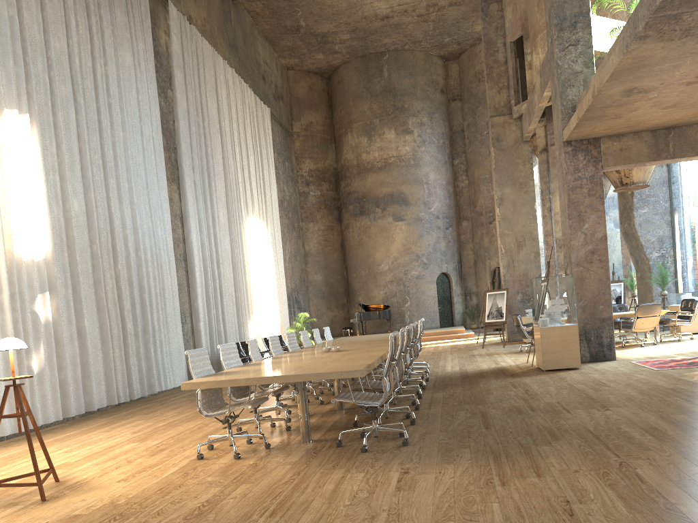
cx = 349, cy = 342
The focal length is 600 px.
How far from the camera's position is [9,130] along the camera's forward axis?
8156mm

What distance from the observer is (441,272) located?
80.7ft

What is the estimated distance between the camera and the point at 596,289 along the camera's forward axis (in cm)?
1040

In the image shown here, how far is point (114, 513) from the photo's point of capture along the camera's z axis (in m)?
4.11

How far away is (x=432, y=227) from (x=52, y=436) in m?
19.1

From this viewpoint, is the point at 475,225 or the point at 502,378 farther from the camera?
the point at 475,225

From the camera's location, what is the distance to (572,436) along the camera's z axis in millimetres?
5137

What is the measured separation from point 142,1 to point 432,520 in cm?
1287

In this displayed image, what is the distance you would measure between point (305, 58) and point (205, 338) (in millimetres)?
15059

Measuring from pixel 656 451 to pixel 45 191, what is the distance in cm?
849

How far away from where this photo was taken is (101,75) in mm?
10508

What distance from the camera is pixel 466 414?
662cm

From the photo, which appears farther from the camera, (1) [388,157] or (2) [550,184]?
(1) [388,157]

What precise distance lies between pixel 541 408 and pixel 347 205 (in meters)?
20.1

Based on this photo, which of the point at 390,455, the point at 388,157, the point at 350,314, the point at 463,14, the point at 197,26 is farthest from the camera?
the point at 350,314

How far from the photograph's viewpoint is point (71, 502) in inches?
178

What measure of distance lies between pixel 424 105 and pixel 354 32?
13.2 ft

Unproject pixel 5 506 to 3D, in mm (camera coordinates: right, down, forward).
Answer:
(-2617, 1251, 4567)

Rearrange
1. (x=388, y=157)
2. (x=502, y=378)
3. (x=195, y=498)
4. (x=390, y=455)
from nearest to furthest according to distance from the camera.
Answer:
(x=195, y=498) → (x=390, y=455) → (x=502, y=378) → (x=388, y=157)

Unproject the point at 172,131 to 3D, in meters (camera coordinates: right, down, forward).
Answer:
(-3.99, -4.75, 13.50)

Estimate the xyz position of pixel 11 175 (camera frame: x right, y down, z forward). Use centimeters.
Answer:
(-453, -225, 806)

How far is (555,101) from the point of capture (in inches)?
421

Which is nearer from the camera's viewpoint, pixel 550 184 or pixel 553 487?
pixel 553 487
